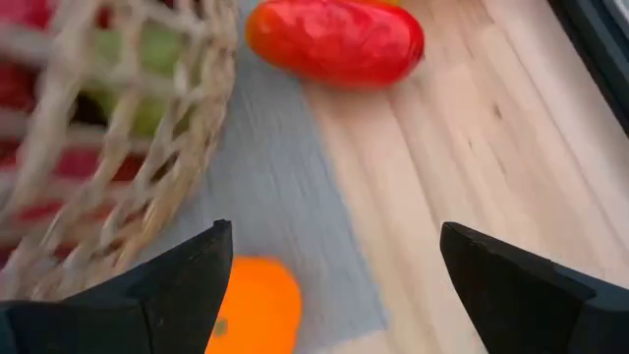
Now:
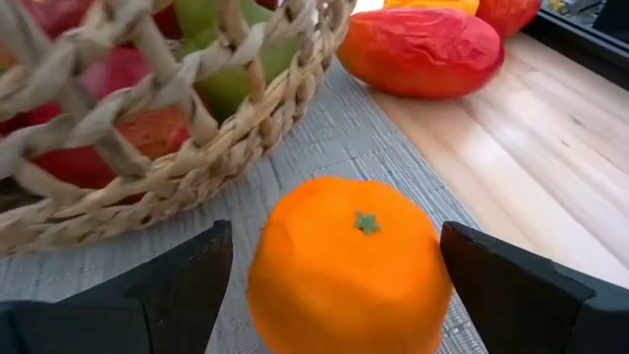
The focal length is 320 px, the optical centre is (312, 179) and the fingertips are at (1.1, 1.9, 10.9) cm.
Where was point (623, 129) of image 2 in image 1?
[542, 123]
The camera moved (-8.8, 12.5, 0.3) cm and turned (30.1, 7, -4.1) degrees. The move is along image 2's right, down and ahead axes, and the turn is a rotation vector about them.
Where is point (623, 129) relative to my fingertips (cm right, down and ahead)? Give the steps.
Match in image 1: (542, 123)
Lens distortion: small
Without the rotation = (542, 123) rotated by (-30.1, -7, 4.1) degrees = (496, 310)
Parallax in y = 310 - 129 = 181 px
Pixels from centre = 310 - 179 = 131 px
Depth = (focal length * move down - pixels from centre * move ahead) / parallax = (320 * 12.5 - 131 * 0.3) / 181 = (4000 - 39.3) / 181 = 3960.7 / 181 = 21.9 cm
Right of the camera ~ 21.6 cm
Down from the camera ~ -3.5 cm
From the fingertips = (right, down, depth) - fingertips = (21.6, -3.5, 21.9) - (1.1, 1.9, 10.9) = (20.5, -5.4, 11.0) cm
Between the fingers? no
